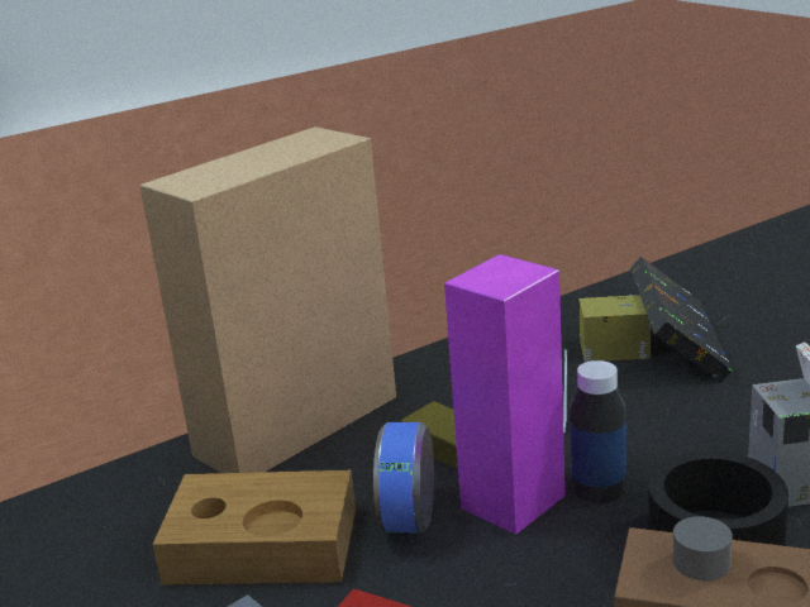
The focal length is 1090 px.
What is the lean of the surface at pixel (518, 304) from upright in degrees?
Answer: 0°
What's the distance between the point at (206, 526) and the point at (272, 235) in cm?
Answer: 23.7 cm
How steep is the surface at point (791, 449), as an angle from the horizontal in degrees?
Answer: 90°
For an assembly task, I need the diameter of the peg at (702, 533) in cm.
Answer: 3.5 cm
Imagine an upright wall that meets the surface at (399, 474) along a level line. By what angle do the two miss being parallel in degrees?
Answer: 36°
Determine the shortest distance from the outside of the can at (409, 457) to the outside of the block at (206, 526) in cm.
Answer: 2.5 cm
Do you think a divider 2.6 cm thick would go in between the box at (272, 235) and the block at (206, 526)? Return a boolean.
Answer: True
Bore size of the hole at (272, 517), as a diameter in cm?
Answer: 4.5 cm
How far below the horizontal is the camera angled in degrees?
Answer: 25°
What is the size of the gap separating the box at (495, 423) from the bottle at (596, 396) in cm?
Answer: 0.8 cm
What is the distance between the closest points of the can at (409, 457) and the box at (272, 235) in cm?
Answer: 11.2 cm
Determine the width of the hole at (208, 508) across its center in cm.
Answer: 2.7 cm
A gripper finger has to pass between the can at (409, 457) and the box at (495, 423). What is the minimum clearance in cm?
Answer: 2.2 cm
